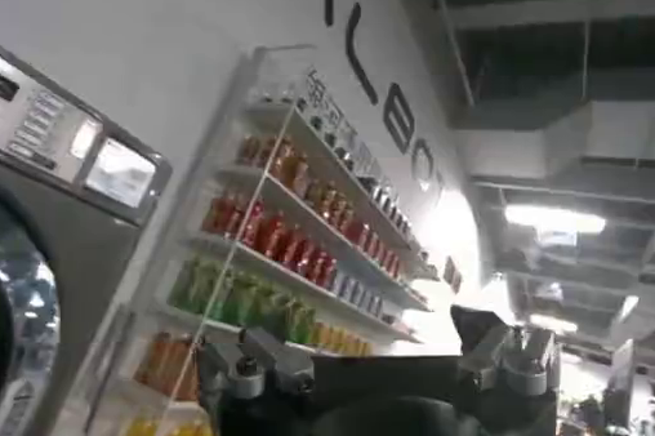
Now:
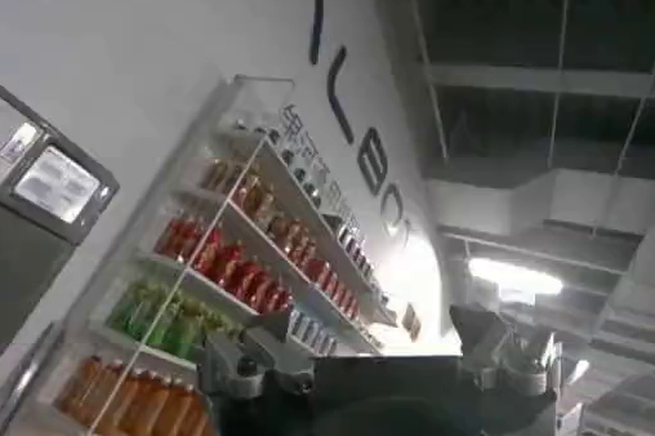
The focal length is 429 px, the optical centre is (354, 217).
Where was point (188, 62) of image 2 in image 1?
[209, 40]
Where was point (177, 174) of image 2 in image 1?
[213, 153]
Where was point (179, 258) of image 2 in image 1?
[226, 234]
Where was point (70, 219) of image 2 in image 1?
[136, 205]
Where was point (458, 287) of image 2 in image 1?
[495, 235]
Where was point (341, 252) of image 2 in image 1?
[378, 212]
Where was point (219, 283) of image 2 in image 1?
[266, 254]
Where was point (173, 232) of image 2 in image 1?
[217, 210]
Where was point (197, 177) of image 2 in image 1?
[233, 154]
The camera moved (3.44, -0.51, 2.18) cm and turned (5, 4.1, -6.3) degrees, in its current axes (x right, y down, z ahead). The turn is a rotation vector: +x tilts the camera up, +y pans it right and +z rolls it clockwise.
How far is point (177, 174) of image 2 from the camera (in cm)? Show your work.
Same point in image 1: (213, 153)
Lens distortion: small
With the camera's turn undone = (213, 153) rotated by (-5, -4.1, 6.3) degrees = (186, 173)
Shift in x = 186 − 177 = 9 px, too small to triangulate
Estimated depth ≈ 197.5 cm
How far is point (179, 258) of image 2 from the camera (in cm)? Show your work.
Same point in image 1: (226, 234)
Lens distortion: small
With the camera's turn undone = (226, 234) rotated by (-5, -4.1, 6.3) degrees = (188, 256)
Shift in x = 188 − 179 = 9 px, too small to triangulate
Estimated depth ≈ 185.8 cm
